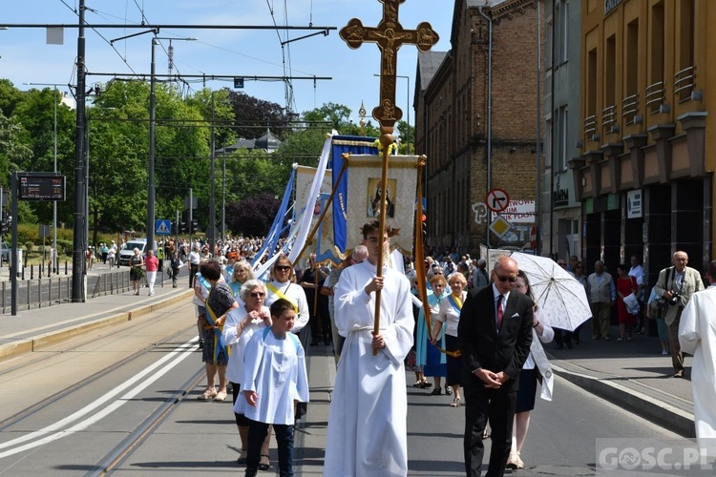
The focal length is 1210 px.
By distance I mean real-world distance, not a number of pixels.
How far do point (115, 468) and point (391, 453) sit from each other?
2899 mm

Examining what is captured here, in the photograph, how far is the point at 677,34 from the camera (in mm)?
23984

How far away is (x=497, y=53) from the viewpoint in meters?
52.1

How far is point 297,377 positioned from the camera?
353 inches

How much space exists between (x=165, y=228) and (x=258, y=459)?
43397mm

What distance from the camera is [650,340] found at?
987 inches

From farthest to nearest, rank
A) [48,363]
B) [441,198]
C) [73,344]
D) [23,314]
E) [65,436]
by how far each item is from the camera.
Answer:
[441,198] → [23,314] → [73,344] → [48,363] → [65,436]

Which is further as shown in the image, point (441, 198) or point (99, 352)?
point (441, 198)

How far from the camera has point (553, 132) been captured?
126ft

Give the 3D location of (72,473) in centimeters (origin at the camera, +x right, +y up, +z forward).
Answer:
(-226, -186, 956)

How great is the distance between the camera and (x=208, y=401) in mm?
14508

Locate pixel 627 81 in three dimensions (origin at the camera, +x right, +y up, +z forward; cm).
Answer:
(633, 368, 2841)

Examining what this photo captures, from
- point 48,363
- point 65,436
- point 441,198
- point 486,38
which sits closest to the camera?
point 65,436

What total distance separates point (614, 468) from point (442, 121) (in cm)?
6200

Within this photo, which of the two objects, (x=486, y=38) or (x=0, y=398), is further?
(x=486, y=38)

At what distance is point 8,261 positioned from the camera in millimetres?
73312

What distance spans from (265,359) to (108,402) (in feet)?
19.8

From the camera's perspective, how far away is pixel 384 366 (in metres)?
8.13

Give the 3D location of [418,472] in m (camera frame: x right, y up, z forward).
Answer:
(0.50, -1.92, 9.91)

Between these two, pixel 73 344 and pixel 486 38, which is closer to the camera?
pixel 73 344

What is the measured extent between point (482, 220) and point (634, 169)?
25.3 m

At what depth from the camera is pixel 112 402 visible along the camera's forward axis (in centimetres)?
1429

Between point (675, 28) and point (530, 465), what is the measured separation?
52.1 ft
